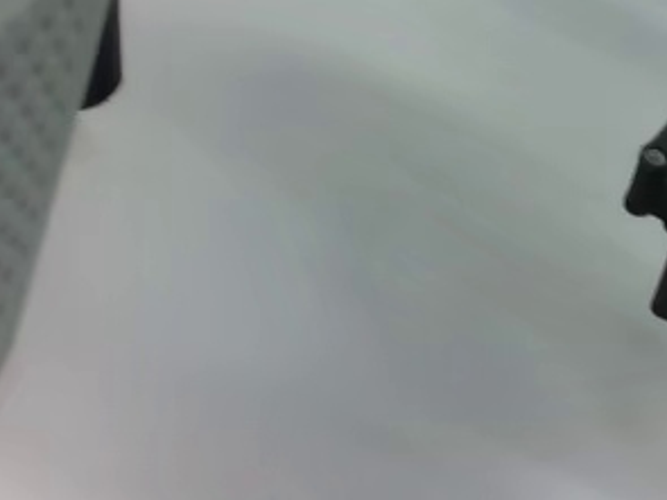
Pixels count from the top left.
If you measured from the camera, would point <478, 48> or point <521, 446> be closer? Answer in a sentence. Of point <478, 48> and point <521, 446>, nearest the camera position is point <521, 446>.
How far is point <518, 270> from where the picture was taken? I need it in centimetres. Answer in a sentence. Point <518, 270> sits 46.5 cm from the camera.
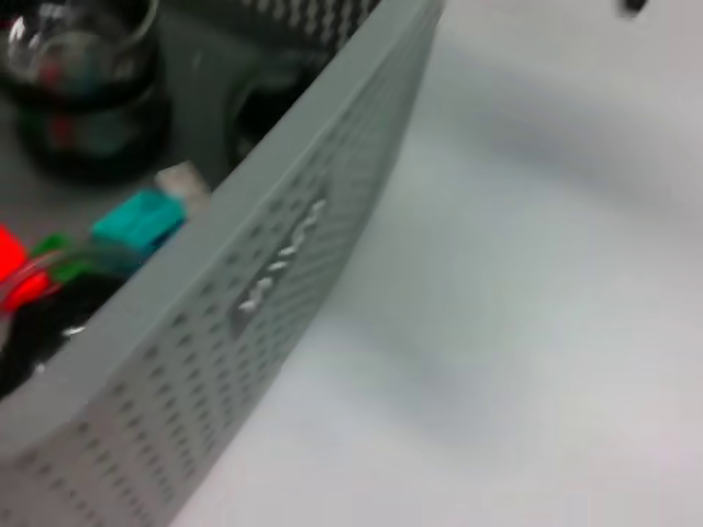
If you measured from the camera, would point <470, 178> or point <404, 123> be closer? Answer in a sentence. Of point <470, 178> and point <404, 123>, nearest the camera position is point <404, 123>.
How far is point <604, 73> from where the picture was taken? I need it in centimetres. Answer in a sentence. Point <604, 73> sits 42.3 cm from the camera.
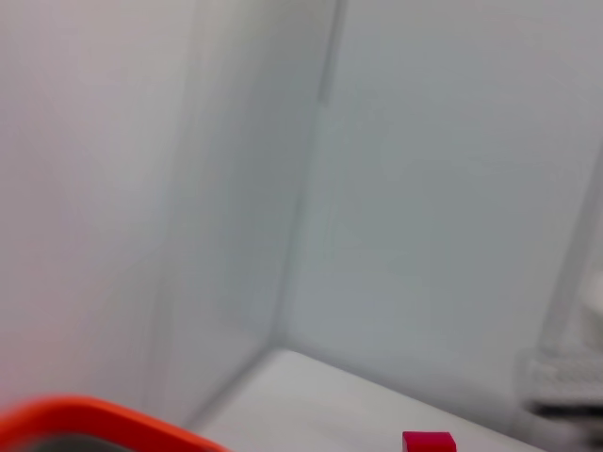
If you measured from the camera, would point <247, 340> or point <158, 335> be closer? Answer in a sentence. Of point <247, 340> and point <158, 335>, nearest the camera position is point <158, 335>.
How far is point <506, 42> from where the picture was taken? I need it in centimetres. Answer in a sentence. Point <506, 42> sits 72.7 cm from the camera.
